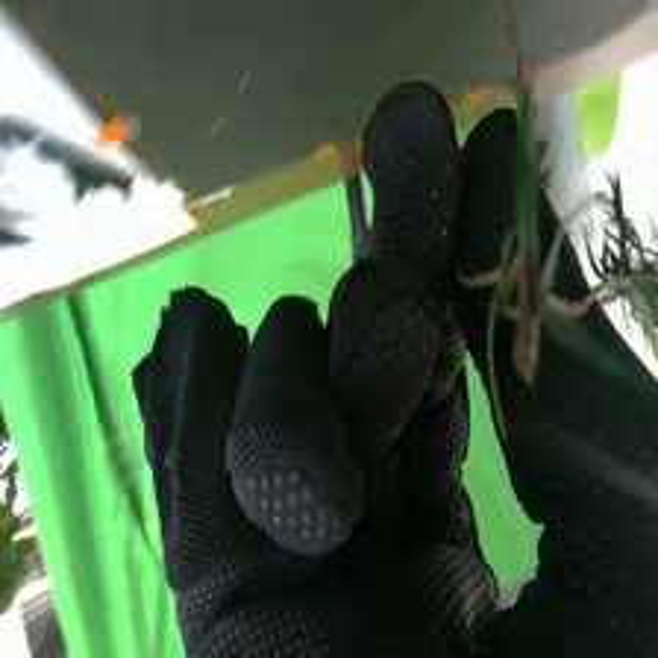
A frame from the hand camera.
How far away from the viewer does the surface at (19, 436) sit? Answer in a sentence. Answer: The surface at (19, 436) lies at roughly 42.4 in from the camera.
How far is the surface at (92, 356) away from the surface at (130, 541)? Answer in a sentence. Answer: The distance separating the surface at (92, 356) and the surface at (130, 541) is roughly 15.3 in.
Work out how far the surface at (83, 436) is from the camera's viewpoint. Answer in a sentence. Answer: In camera coordinates, the surface at (83, 436) has a depth of 45.1 in.
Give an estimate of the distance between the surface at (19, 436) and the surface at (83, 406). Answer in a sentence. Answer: Going straight from the surface at (19, 436) to the surface at (83, 406) covers 7.2 in.
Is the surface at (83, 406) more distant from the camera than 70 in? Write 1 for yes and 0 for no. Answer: 0
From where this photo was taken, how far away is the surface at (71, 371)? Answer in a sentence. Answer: The camera's distance to the surface at (71, 371) comes out to 44.6 in.
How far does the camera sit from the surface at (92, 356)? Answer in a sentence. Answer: The surface at (92, 356) appears at a camera distance of 44.8 in.
